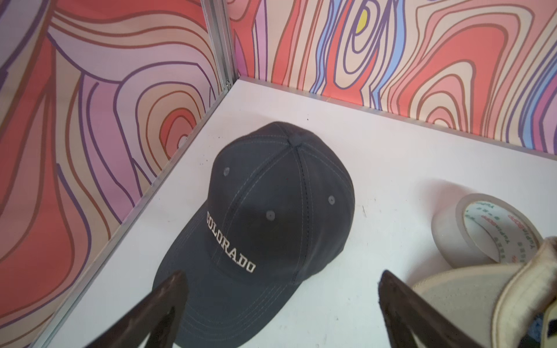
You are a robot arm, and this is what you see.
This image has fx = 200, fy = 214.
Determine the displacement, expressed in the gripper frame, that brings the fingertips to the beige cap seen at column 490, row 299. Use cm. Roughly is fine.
right by 21 centimeters, down by 11 centimeters, forward by 6 centimeters

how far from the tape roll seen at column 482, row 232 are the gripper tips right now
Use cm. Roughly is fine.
approximately 34 centimeters

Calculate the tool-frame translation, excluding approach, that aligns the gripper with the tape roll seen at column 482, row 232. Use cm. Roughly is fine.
right by 29 centimeters, down by 11 centimeters

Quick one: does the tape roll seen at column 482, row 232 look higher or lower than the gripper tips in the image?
higher

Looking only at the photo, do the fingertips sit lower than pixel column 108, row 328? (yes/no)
no

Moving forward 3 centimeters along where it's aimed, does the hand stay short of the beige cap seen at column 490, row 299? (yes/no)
yes

